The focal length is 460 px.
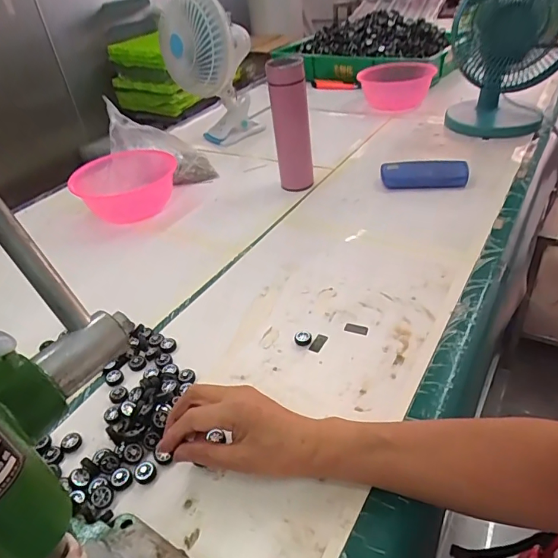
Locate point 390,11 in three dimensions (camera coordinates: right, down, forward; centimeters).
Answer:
(36.0, -86.5, 148.9)

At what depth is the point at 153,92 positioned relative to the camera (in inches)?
83.59

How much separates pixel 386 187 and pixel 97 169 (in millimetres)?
556

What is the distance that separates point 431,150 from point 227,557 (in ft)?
2.932

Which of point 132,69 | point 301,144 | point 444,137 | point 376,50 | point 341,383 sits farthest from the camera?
point 132,69

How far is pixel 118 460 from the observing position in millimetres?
441

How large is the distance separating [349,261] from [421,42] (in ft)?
3.337

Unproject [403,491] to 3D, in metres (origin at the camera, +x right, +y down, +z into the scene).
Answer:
(0.103, 0.175, 0.380)

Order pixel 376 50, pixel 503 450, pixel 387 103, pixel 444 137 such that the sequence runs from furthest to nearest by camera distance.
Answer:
pixel 376 50, pixel 387 103, pixel 444 137, pixel 503 450

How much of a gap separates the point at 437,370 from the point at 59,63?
7.474 feet

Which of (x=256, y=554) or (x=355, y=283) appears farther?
(x=355, y=283)

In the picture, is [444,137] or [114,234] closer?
[114,234]

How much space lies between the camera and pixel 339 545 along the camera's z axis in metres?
0.370

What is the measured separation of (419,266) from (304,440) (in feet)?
1.109

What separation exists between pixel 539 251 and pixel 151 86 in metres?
1.755

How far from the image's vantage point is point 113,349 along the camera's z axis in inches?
9.75

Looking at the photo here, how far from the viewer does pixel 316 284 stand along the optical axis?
63.1 centimetres

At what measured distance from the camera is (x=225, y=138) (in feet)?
3.568

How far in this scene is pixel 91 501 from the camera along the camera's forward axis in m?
0.408

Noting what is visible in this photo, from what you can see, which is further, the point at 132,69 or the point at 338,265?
the point at 132,69

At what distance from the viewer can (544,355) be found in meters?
1.448

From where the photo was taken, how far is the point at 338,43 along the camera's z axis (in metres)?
1.450

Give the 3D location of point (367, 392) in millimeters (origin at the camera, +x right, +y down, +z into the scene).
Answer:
(93, 120, 485)
